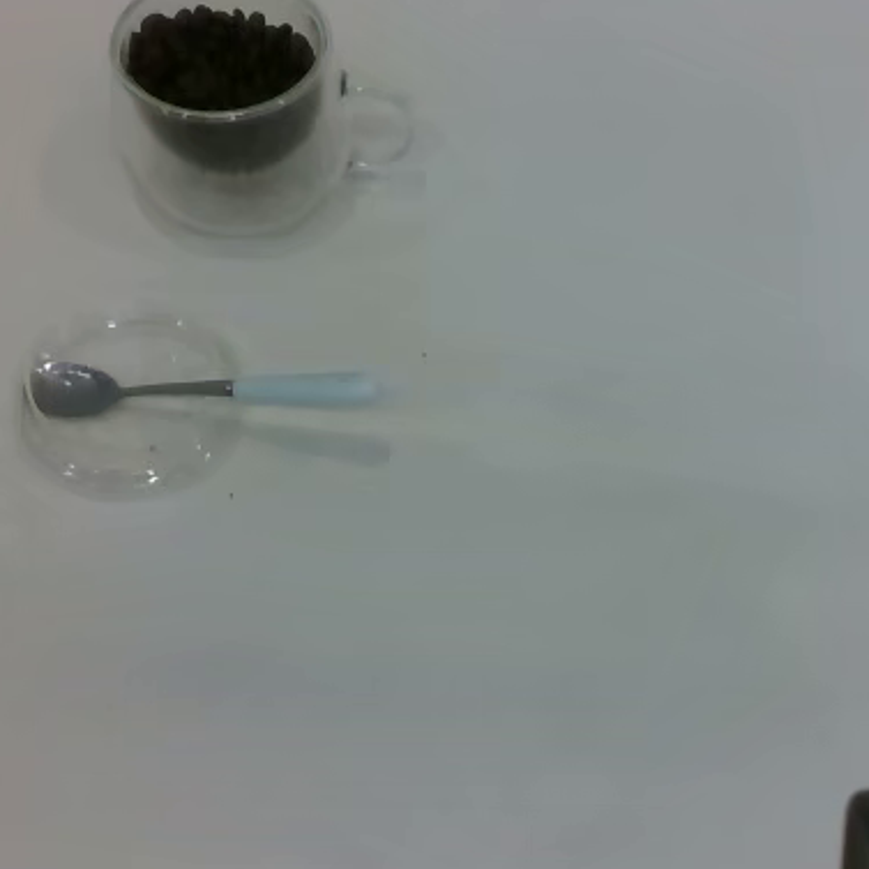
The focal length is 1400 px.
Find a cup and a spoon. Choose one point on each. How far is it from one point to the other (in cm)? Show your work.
Cup: pixel (231, 171), depth ≈ 58.6 cm
Spoon: pixel (63, 388), depth ≈ 55.7 cm
Offset across the image ≈ 11.1 cm
Depth offset = 58.6 − 55.7 = 2.9 cm
Distance = √(offset across the image² + depth offset²) = √(11.1² + 2.9²) = 11.5 cm
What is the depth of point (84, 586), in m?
0.519
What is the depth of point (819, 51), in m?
0.684
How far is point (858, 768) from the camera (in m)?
0.493
